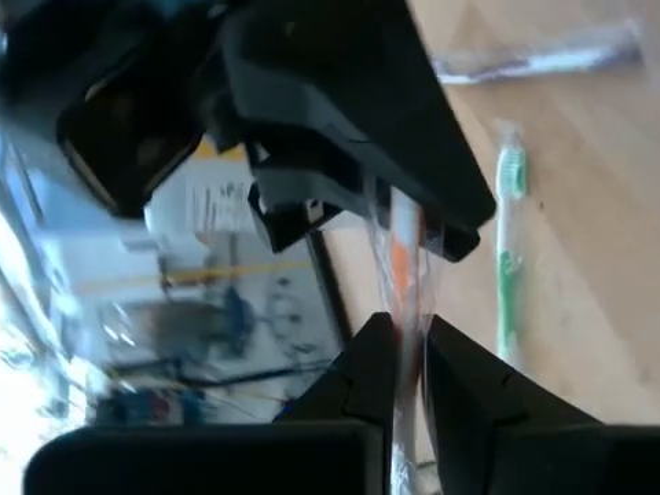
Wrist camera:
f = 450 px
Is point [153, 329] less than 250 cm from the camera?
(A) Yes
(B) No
B
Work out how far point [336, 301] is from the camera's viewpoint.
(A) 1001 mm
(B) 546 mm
B
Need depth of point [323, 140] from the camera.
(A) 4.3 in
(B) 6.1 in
B
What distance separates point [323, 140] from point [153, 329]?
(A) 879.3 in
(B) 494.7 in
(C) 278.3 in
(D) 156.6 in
D
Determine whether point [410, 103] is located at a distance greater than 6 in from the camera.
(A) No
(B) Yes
A
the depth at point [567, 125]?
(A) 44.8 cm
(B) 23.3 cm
B
